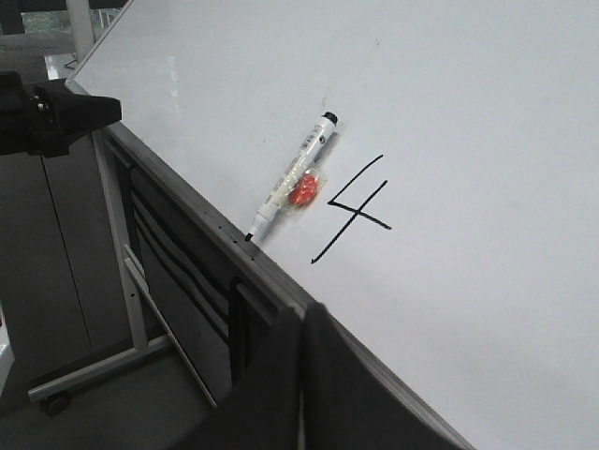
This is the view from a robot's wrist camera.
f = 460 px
Need the camera-distance difference: point column 420, row 220 minus point column 228, row 416.
(A) 0.252 meters
(B) 1.186 meters
(C) 0.547 meters
A

How far is point column 397, row 144 from where the picture was taken?
(A) 2.504 meters
(B) 0.362 meters
(C) 0.689 meters
(D) 1.314 meters
B

Is point column 506, row 354 located more distant from the camera compared to point column 335, row 270?
(A) Yes
(B) No
B

I want to know how far point column 292, row 289 is from the camera.
(A) 0.088 meters
(B) 0.354 meters
(C) 0.140 meters
(D) 0.222 meters
B

Measure point column 292, row 289 to point column 506, row 354, straight line.
(A) 0.063 meters
(B) 0.100 meters
(C) 0.157 meters
C

